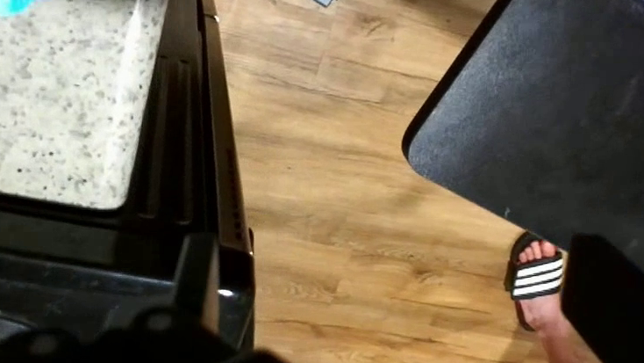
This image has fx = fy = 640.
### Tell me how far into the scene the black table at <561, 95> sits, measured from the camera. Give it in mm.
415 millimeters

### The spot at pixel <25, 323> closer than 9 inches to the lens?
no

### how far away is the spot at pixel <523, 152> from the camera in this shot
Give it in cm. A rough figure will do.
43 centimeters

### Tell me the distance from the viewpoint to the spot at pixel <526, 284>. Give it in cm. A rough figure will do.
156 centimeters

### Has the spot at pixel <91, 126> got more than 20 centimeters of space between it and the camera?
yes

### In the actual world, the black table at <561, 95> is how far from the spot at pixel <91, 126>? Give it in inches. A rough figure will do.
11 inches

